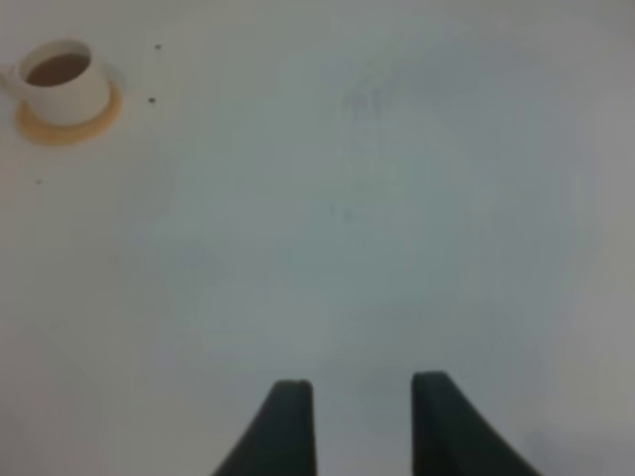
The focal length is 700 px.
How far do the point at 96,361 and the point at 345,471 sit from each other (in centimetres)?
15.4

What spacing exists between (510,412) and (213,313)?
17.6cm

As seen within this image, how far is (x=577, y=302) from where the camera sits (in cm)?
40.8

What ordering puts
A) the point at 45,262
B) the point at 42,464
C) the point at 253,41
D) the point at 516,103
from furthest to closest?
the point at 253,41
the point at 516,103
the point at 45,262
the point at 42,464

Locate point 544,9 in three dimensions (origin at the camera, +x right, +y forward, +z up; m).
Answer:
(0.185, 0.571, 0.186)

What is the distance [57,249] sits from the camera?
1.471 feet

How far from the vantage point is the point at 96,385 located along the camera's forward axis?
390 millimetres

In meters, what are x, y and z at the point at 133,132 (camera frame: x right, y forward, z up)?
(-0.132, 0.507, 0.076)

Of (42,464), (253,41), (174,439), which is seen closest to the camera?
(42,464)

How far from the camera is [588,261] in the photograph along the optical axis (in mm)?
425

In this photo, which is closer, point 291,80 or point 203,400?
point 203,400

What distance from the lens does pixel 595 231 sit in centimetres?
43.8

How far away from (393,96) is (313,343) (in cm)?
21.1

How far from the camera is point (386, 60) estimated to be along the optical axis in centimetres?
54.2

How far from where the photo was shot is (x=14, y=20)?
1.938 feet

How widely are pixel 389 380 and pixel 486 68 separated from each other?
0.269 m

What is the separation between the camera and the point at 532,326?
0.401m

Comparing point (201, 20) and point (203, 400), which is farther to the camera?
point (201, 20)

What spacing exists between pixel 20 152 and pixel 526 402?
1.233 ft

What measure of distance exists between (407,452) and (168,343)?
0.148 m

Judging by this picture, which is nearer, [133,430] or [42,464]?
[42,464]

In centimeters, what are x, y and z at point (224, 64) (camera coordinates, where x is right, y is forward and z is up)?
(-7.3, 54.7, 13.6)

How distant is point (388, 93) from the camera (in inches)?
20.46
